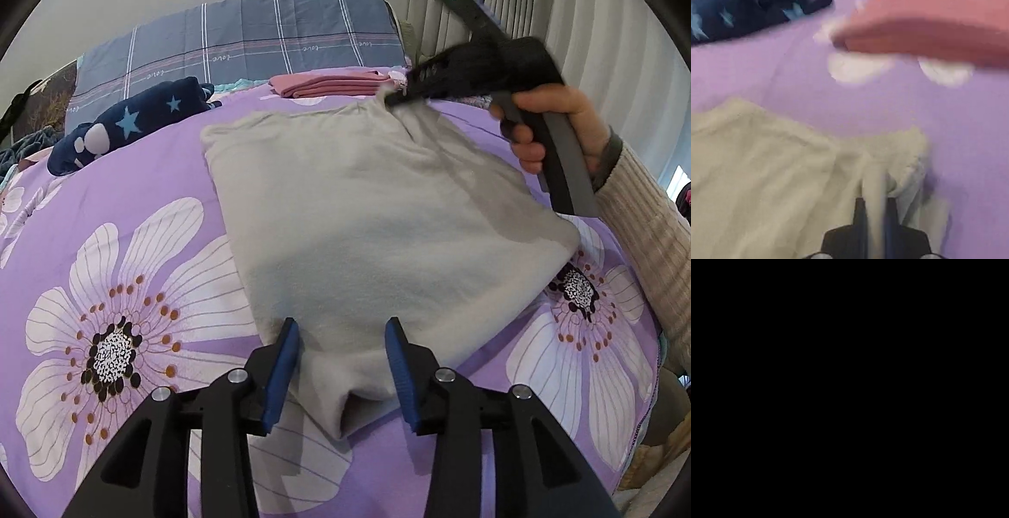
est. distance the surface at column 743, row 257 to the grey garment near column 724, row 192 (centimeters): 5.2
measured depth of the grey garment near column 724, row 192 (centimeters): 17.1
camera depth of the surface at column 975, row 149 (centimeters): 15.9
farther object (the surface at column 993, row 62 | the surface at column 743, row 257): surface at column 993, row 62
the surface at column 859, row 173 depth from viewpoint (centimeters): 14.8
